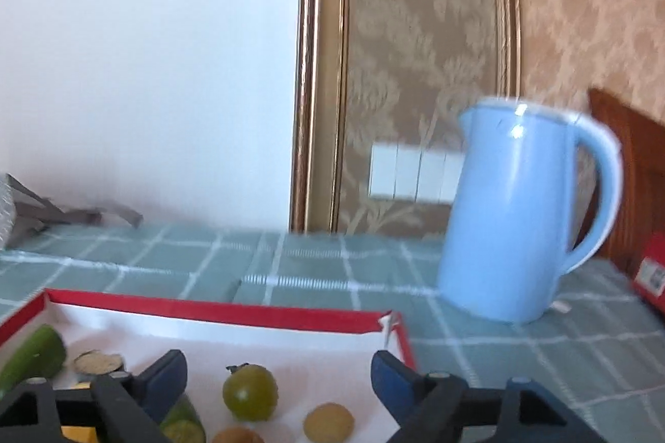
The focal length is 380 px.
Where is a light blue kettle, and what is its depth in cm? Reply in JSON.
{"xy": [515, 217], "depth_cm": 34.0}
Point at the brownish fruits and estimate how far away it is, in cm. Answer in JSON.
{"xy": [329, 424], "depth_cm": 20.7}
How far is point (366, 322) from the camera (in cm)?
29.9
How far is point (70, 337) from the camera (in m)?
0.302
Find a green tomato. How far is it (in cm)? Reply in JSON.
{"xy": [250, 392], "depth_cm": 22.2}
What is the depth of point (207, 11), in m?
0.624
